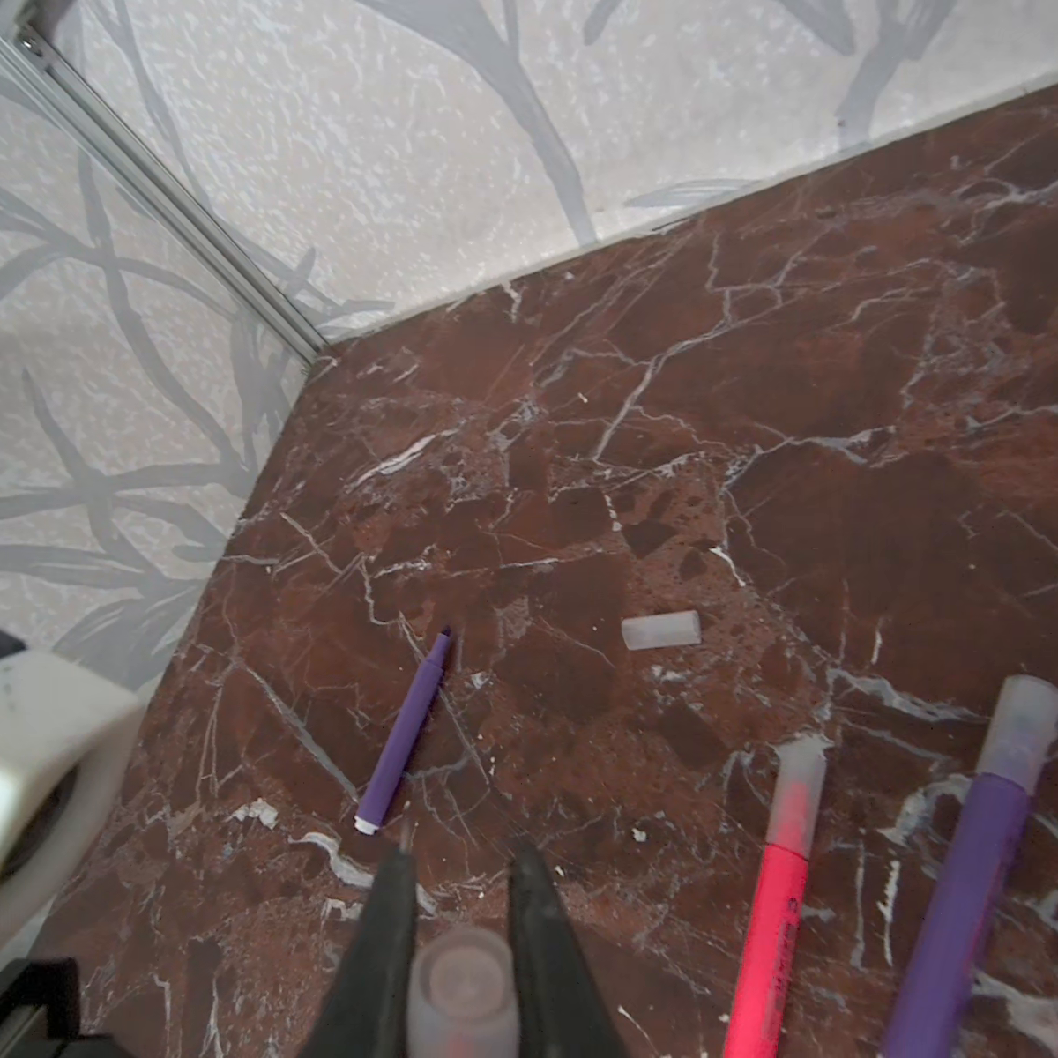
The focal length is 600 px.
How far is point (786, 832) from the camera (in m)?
0.231
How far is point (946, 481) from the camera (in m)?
0.269
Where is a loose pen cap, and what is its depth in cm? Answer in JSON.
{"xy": [662, 631], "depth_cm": 30.2}
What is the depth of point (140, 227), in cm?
63.9
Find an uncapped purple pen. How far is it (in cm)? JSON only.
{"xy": [406, 733], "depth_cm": 36.3}
